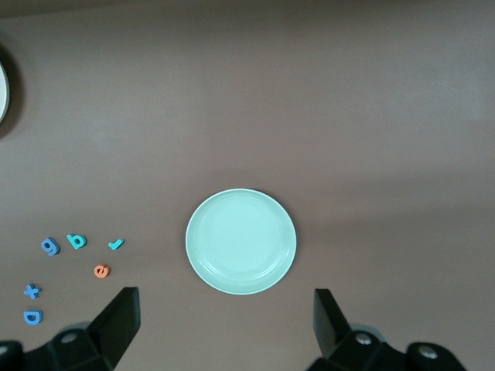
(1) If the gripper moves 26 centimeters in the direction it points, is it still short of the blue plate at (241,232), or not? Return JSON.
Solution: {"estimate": true}
